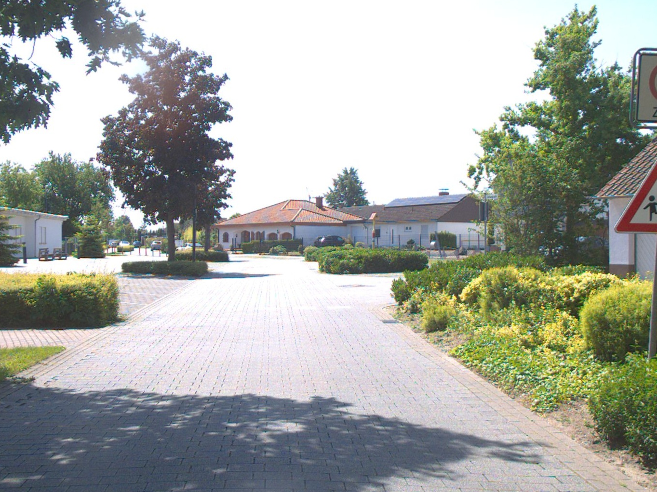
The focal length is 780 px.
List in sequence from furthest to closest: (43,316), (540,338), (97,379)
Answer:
(43,316) > (540,338) > (97,379)

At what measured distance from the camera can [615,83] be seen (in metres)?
29.1

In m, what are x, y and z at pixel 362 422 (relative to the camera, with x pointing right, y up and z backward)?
(0.28, -1.41, -6.53)

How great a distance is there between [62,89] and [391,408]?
447 centimetres

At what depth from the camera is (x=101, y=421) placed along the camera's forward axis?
6632 mm

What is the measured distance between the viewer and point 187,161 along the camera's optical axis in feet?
112

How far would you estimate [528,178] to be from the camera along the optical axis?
91.8 feet

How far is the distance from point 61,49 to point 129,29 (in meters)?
0.85

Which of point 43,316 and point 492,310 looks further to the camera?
point 43,316

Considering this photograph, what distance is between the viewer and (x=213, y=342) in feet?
38.3

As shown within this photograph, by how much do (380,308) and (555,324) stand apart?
22.2ft

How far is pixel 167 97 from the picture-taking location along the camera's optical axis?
36.5m

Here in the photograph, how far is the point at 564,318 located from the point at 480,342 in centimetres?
118

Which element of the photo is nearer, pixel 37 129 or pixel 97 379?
pixel 37 129

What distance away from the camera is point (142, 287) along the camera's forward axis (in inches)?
1007

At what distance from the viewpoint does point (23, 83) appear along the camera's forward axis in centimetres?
763

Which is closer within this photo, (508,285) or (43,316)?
(508,285)

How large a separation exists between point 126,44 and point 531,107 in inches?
1009

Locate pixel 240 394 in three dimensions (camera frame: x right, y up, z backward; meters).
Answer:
(-0.87, -1.40, -7.64)

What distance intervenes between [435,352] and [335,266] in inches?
933

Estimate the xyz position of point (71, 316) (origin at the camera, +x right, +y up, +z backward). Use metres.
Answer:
(-4.58, -1.20, -13.66)

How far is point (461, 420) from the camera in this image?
686 centimetres

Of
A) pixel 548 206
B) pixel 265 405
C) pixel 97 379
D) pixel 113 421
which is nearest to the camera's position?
pixel 113 421
